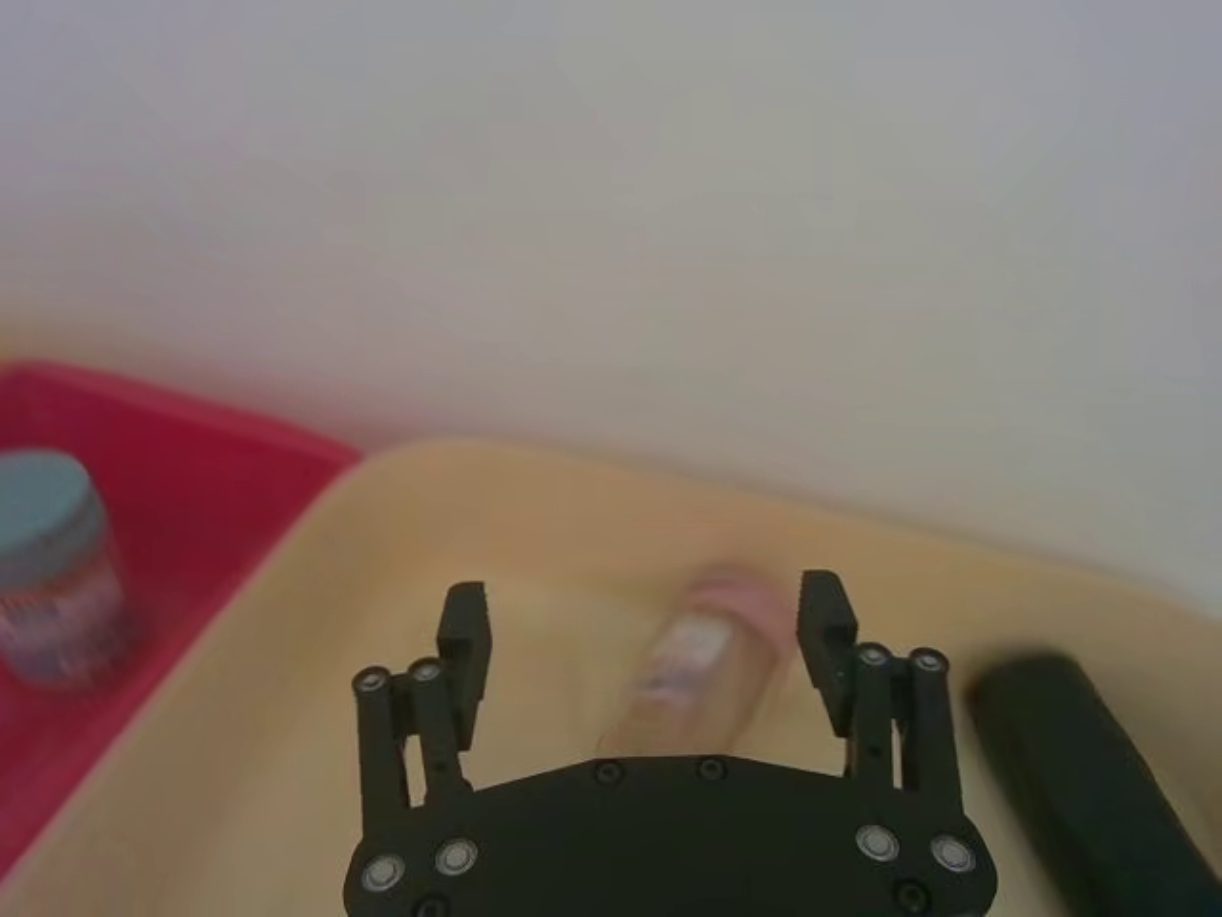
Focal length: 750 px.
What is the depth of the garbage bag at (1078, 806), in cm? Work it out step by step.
Actual span ≈ 4.6 cm
Edge pixels: (1031, 837), (1145, 764)
Span in pixels = √((1145 − 1031)² + (837 − 764)²) = 135 px
Distance from the camera = focal length × actual span / span in pixels = 750 × 4.6 / 135 = 25.6 cm
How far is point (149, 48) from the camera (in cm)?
26.3
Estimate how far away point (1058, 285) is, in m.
0.225
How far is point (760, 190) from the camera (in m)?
0.235
